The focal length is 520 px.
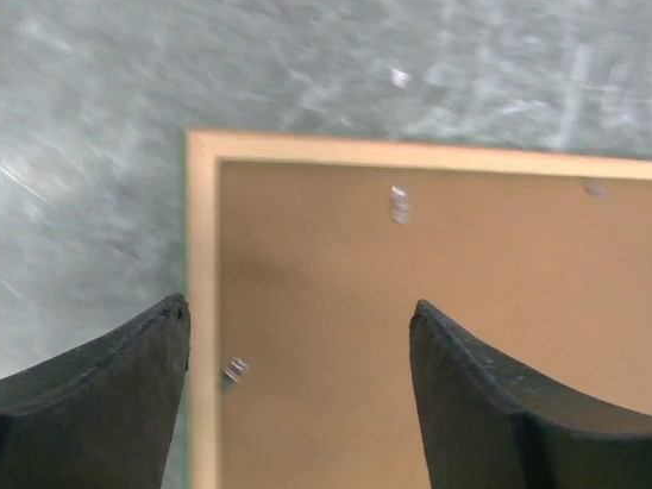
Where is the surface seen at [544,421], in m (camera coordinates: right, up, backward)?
(0.028, -0.022, -0.065)

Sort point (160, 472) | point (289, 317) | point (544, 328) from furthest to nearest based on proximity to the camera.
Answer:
point (544, 328) > point (289, 317) > point (160, 472)

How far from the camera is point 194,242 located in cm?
26.7

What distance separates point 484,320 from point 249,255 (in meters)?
0.174

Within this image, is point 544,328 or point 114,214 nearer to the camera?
point 114,214

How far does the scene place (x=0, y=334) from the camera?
0.808 feet

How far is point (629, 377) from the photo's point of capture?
1.394 feet

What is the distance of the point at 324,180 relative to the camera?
0.982 feet

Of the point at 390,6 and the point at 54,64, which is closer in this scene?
the point at 54,64

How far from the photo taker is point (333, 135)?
0.311 m

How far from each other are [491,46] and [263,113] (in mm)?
175

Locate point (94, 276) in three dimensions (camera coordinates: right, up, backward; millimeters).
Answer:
(-119, -17, -262)

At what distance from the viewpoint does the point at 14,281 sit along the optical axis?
24.7cm

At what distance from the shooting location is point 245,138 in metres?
0.271

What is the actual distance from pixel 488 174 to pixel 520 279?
80 mm

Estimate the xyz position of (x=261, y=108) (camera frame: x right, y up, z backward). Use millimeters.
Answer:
(-37, 77, -292)

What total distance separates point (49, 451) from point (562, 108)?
403mm

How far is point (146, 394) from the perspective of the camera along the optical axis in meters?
0.114

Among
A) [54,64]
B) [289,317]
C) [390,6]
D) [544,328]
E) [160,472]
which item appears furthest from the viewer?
[544,328]

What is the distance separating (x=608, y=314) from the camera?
1.340 feet

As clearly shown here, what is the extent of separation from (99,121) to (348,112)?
0.141 metres

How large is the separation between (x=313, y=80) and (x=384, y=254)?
113 millimetres
